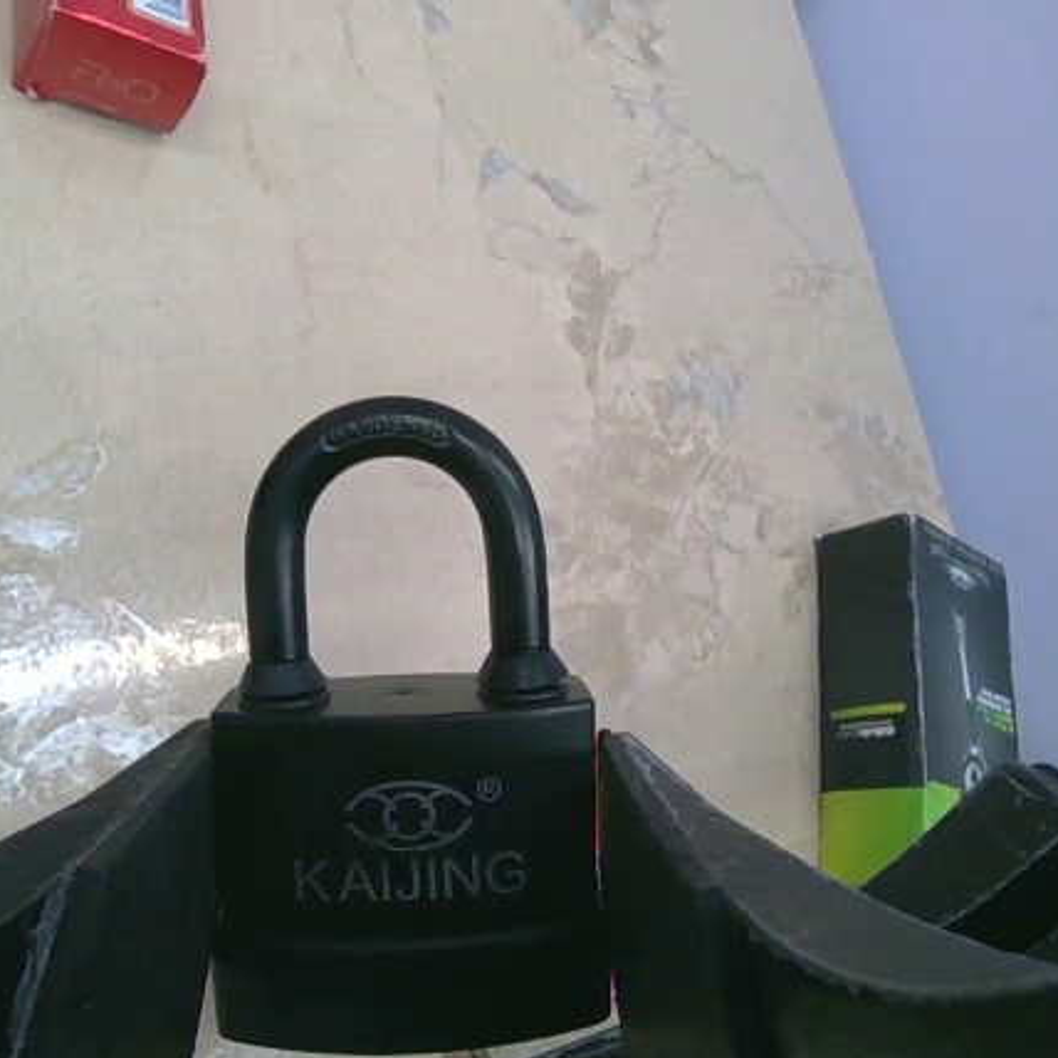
- the black padlock camera distance (inches): 4.9
- the black padlock maximum length (inches): 3.4
- the black padlock - width (inches): 2.0
